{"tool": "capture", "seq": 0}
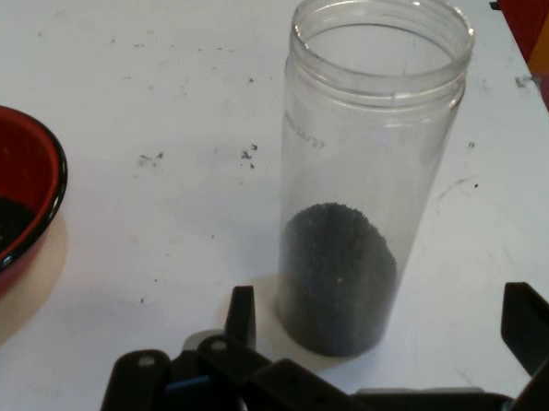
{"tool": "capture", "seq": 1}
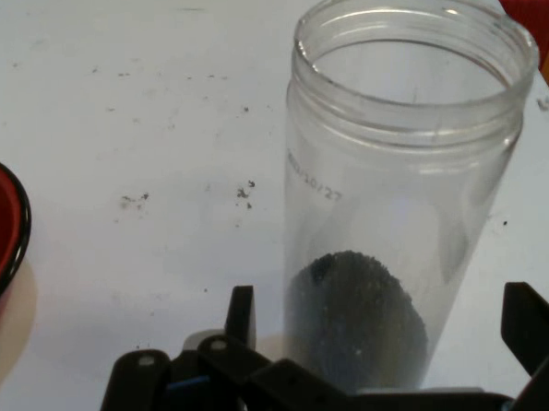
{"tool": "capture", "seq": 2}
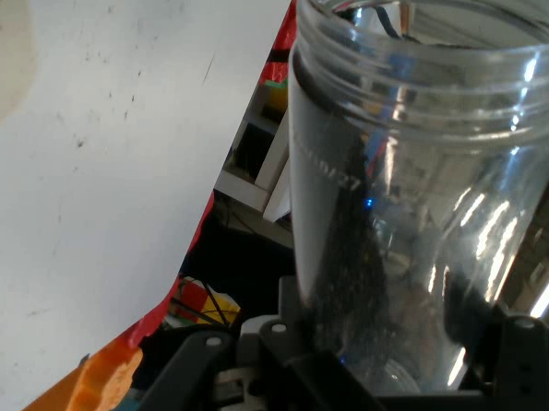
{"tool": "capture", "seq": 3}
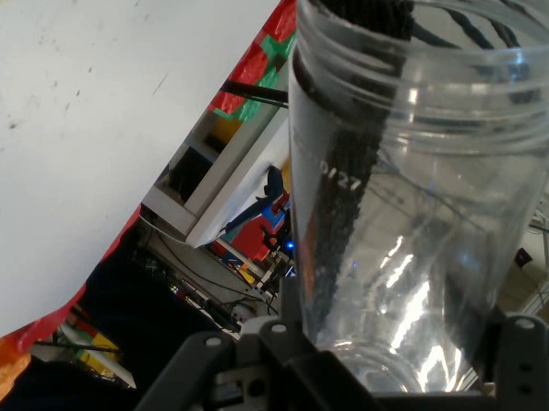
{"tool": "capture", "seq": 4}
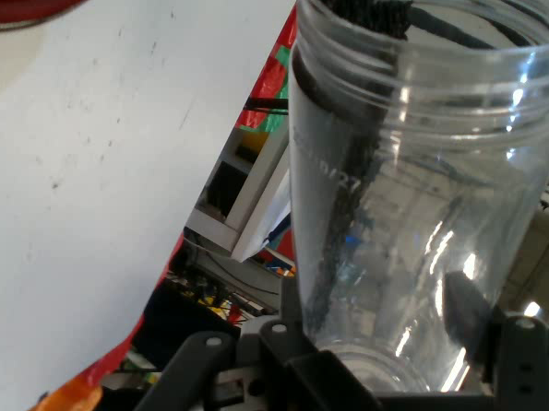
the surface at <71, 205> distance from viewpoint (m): 0.38
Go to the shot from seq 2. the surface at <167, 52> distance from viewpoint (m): 0.39
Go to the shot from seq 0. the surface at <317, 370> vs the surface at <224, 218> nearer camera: surface at <317, 370>
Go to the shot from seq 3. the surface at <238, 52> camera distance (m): 0.62
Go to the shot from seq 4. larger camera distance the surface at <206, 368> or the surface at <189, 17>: surface at <189, 17>
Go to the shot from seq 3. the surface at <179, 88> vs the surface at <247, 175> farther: surface at <247, 175>
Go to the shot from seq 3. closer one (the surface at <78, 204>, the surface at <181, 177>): surface at <78, 204>
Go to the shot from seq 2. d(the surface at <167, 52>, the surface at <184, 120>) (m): 0.10
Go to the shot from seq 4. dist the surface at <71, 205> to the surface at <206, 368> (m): 0.29
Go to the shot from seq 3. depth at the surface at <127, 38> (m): 0.38
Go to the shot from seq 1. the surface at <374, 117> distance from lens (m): 0.13
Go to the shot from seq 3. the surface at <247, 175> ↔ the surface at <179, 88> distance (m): 0.64
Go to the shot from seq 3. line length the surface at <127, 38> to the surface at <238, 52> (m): 0.25
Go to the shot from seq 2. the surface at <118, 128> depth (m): 0.38
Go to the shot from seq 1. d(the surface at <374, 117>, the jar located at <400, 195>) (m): 0.03
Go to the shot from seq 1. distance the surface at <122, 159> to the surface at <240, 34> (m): 0.19
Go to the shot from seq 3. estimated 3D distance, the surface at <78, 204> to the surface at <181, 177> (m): 1.68
